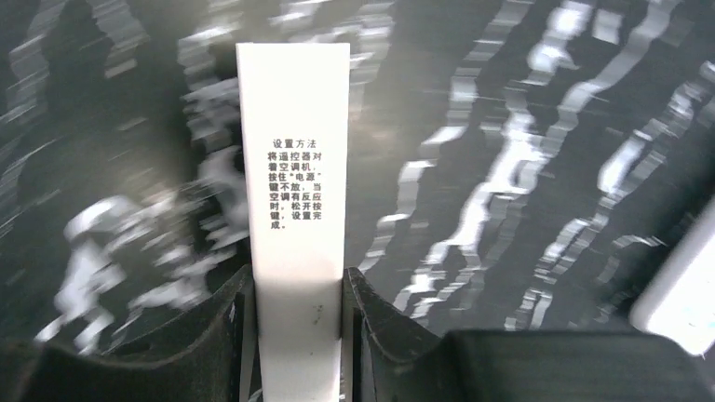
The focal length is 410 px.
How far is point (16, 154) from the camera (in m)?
0.133
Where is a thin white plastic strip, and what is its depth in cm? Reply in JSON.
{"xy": [294, 74], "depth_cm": 10.5}
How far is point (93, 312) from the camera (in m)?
0.156
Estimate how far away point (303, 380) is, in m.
0.150
